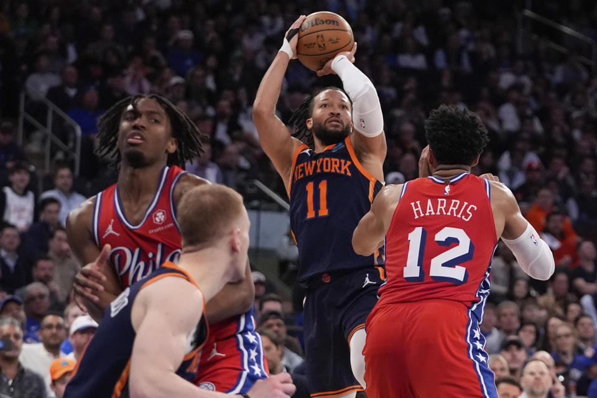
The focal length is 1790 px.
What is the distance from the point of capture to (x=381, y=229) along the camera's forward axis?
30.6 ft

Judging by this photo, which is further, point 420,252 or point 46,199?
point 46,199

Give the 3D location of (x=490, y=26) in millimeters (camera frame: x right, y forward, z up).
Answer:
(4162, 38781, 3732)

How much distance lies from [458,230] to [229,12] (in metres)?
23.0

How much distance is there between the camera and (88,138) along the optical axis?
23172 mm

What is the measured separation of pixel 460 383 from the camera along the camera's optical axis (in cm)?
843

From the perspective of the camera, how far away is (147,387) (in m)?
6.24

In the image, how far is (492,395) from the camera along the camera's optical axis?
8461 millimetres

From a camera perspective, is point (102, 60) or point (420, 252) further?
point (102, 60)

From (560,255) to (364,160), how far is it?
46.4ft

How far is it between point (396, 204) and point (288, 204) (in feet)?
47.3

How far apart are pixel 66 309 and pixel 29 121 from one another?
8001 millimetres

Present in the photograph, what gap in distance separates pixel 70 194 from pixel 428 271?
1300 centimetres

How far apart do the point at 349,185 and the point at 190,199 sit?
4470 mm

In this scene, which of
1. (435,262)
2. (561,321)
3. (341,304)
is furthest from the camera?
(561,321)

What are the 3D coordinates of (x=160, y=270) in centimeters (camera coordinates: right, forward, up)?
(-52, 679, -27)

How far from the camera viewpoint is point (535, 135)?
31359mm

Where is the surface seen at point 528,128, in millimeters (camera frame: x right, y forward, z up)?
(4012, 31312, 1232)

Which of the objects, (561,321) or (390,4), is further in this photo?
(390,4)

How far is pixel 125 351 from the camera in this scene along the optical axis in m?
6.74

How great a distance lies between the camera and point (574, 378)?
767 inches

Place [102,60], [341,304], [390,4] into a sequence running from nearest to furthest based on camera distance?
[341,304] → [102,60] → [390,4]

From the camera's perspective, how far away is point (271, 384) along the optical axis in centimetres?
693
